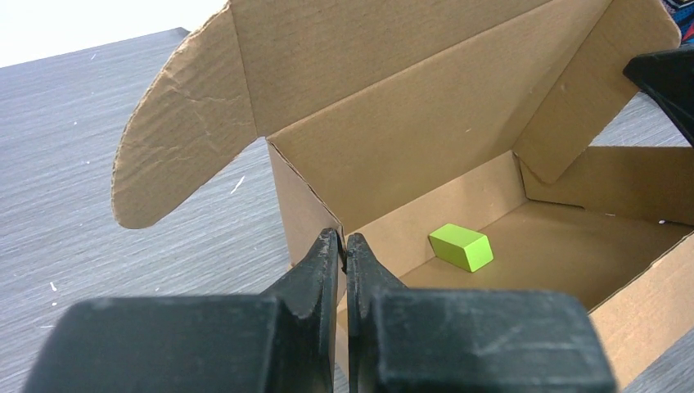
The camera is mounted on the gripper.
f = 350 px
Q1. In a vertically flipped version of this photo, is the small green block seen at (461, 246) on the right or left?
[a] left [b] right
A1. [b] right

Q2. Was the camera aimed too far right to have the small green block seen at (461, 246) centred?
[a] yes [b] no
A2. [b] no

